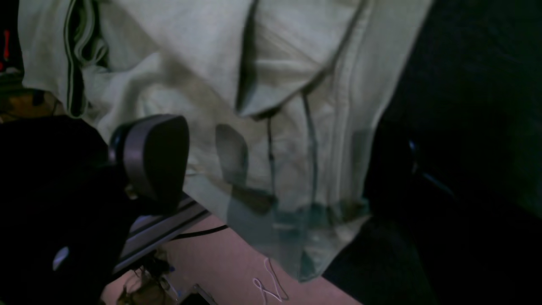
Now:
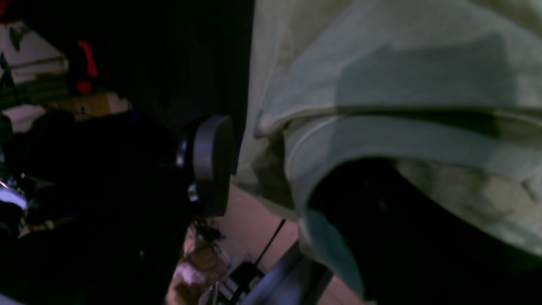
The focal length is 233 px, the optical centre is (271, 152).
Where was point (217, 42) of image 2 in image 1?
out of view
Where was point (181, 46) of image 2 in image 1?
out of view
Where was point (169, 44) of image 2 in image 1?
out of view
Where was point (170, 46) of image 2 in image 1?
out of view
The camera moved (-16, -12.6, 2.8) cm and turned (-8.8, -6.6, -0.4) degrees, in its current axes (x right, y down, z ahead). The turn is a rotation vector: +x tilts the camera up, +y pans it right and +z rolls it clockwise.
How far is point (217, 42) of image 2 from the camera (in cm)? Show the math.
In image 1: out of view, so can't triangulate
Depth by eye: about 19.7 cm
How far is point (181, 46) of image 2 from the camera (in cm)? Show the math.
In image 1: out of view, so can't triangulate
Depth by eye: about 22.7 cm
